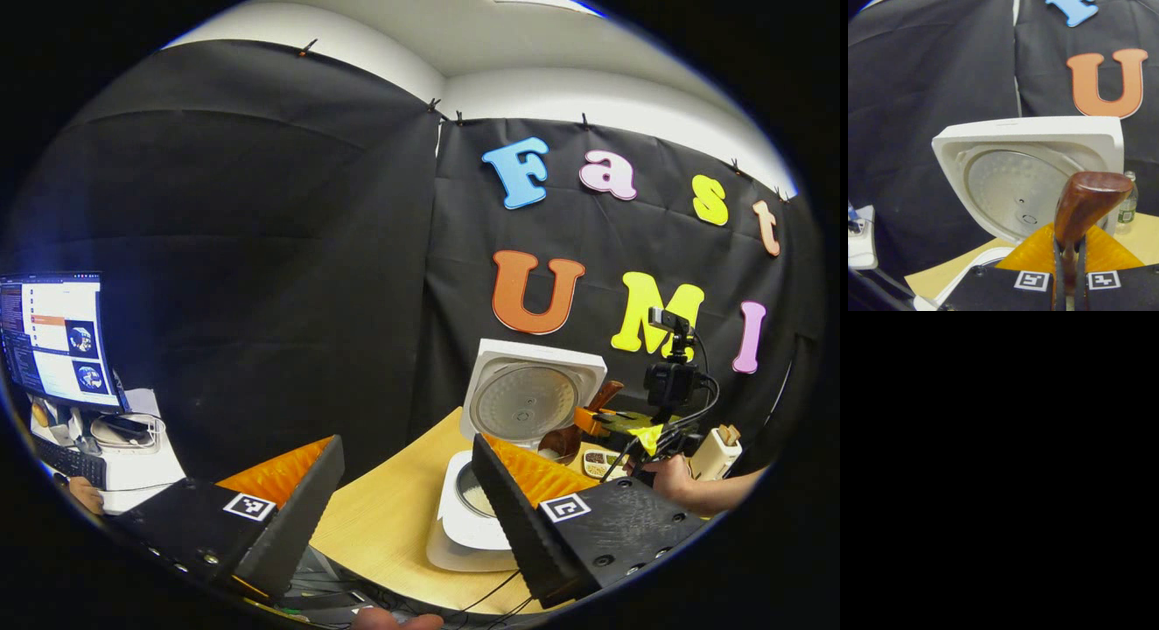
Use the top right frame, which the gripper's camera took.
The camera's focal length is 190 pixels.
### Are the camera and the glossy reddish-brown wooden spoon @ (1085, 204) separated by more than 3 cm?
yes

### Give me the range from the camera to pixel (1018, 228). [cm]
22.6 cm

### I need the actual distance from pixel (1135, 34) to the glossy reddish-brown wooden spoon @ (1085, 204), not the on-screen one. [cm]
70.9 cm

### Is pixel (1091, 209) nearer to the point the photo was taken from than pixel (1135, 34)?
yes

### Let me check the distance from pixel (1018, 228) to pixel (1120, 75). [cm]
61.1 cm

### Of pixel (993, 49) and pixel (1104, 44), which lies nearer to the camera?
pixel (1104, 44)

